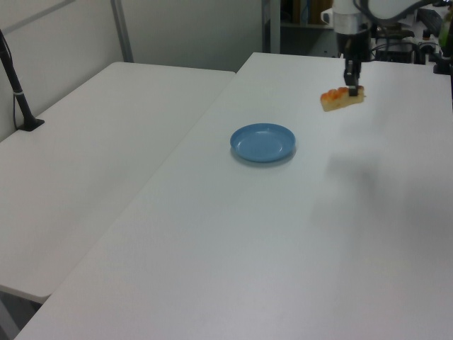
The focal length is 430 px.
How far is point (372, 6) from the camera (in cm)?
84.8
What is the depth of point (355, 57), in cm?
103.6
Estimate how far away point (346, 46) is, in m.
1.019
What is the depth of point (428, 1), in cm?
82.0
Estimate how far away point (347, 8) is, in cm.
95.4
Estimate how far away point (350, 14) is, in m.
0.959
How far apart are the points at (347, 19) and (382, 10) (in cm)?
13.2
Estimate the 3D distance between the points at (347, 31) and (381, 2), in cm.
15.6
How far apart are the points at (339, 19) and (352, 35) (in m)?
0.071
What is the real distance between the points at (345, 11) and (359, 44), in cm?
9.2
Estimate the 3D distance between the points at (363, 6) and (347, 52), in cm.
16.5
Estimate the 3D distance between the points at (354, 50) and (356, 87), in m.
0.118
